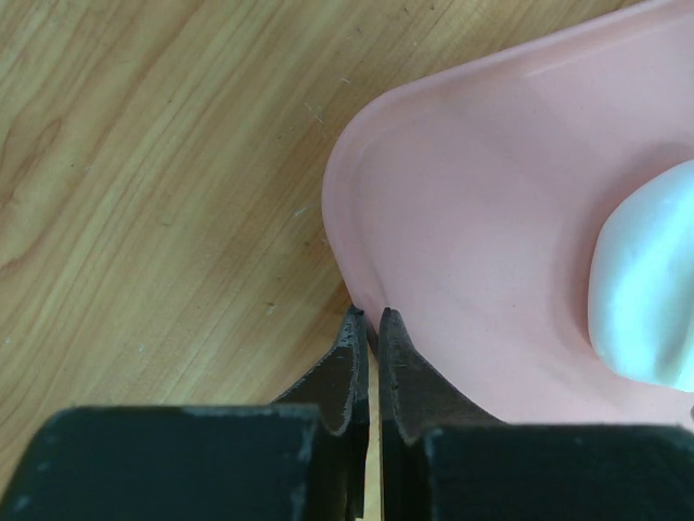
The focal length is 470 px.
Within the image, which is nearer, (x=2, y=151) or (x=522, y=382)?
(x=2, y=151)

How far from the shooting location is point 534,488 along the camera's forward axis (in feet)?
0.100

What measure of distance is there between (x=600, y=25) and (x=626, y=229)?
67mm

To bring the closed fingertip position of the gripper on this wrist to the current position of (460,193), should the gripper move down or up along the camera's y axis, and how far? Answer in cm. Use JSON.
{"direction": "up", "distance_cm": 4.1}

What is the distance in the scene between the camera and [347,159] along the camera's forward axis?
14.5 centimetres

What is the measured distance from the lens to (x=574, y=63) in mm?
149

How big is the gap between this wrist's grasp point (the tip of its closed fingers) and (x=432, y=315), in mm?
22

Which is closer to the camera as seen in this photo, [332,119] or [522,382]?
[332,119]

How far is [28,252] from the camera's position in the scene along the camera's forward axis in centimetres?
14.0

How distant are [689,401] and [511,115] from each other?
13.8cm

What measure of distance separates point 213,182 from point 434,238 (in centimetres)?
7.1

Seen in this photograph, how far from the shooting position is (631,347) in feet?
0.502

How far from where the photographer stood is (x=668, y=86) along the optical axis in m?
0.154

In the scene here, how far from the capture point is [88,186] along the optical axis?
0.139 m

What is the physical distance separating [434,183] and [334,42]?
5.2 cm

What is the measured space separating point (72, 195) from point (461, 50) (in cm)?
12.4

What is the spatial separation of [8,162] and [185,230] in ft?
0.162

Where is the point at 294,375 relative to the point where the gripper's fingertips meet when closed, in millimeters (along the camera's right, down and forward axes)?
(-27, 19, 9)

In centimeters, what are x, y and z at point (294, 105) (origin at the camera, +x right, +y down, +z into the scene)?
(-1.6, -4.6, 14.2)

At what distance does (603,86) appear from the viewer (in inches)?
5.96

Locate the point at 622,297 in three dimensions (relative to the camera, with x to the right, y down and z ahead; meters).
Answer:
(0.091, 0.012, 0.148)

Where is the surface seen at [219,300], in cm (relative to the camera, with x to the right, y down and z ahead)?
(-4.0, 1.2, 15.0)

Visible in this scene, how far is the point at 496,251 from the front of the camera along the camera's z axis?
157 mm

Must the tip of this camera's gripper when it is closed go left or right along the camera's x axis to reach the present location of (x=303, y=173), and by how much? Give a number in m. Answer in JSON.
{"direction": "left", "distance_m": 0.023}
